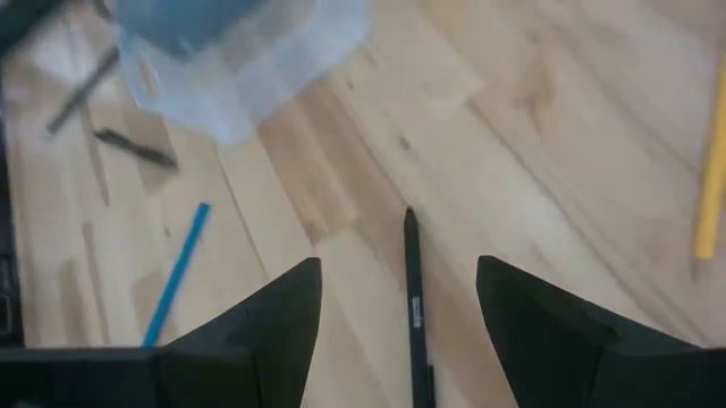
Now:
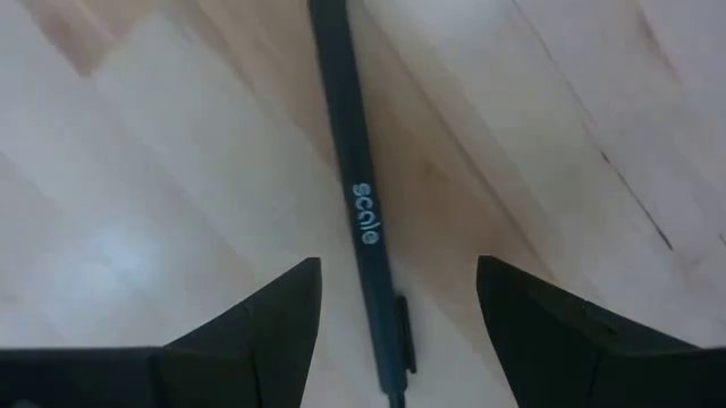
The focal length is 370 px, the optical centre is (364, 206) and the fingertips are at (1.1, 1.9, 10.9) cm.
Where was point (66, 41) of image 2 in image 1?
[310, 230]
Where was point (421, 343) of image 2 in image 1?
[440, 402]
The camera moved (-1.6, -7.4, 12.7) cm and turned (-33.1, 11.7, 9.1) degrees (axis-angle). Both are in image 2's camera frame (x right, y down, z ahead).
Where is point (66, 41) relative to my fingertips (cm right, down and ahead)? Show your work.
Same point in image 1: (310, 230)
Lens distortion: small
Corrected for the turn = (310, 230) rotated by (33.1, -11.7, -9.1) degrees = (199, 10)
Disparity in x = 199 − 66 = 133 px
Pixels from centre = 199 − 364 = -165 px
Depth = (focal length × move right − pixels from centre × move ahead) / disparity = (370 × (-1.6) − (-165) × 12.7) / 133 = (-592 − (-2095.5)) / 133 = 1503.5 / 133 = 11.3 cm
Right of the camera ≈ -9.2 cm
Down from the camera ≈ -5.2 cm
From the fingertips = (right, down, depth) − fingertips = (-9.2, -5.2, 11.3) − (1.1, 1.9, 10.9) = (-10.3, -7.1, 0.4) cm
If I closed now, would that point be between the fingertips? no
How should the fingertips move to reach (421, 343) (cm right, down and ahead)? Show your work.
Same point in image 1: (440, 402)
Lens distortion: small
Corrected for the turn = (440, 402) rotated by (33.1, -11.7, -9.1) degrees = (368, 164)
Disparity in y = 164 − 343 = -179 px
Pixels from centre = 164 − 206 = -42 px
Depth = (focal length × move down − pixels from centre × move ahead) / disparity = (370 × (-7.4) − (-42) × 12.7) / (-179) = (-2738 − (-533.4)) / (-179) = -2204.6 / (-179) = 12.3 cm
Right of the camera = (x − centre x) × depth / focal length = (421 − 364) × 12.3 / 370 = 1.9 cm
Down from the camera = (y − centre y) × depth / focal length = (343 − 206) × 12.3 / 370 = 4.6 cm
From the fingertips = (right, down, depth) − fingertips = (1.9, 4.6, 12.3) − (1.1, 1.9, 10.9) = (0.8, 2.7, 1.4) cm
If I closed now, would that point be between the fingertips? no
